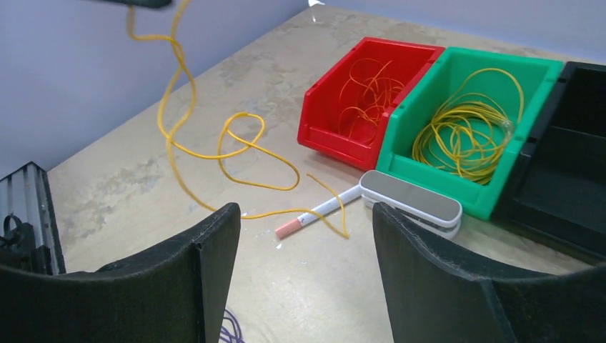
> Tell me whether the black bin at (552, 200) is left or right of the end effector.
Going by the photo, right.
> What's the along-axis gap between the gripper tips and the white pen at (352, 193)?
12.9 centimeters.
> how much to nudge the hand left or right for the white pen at (352, 193)
Roughly 5.2 centimeters to the right.
> What's the distance between the gripper's fingertips and the pink cap at (291, 226)?
About 21.2 centimeters.
> Would the gripper still be short of the black bin at (552, 200) after advancing 16 centimeters in the direction it points?
No
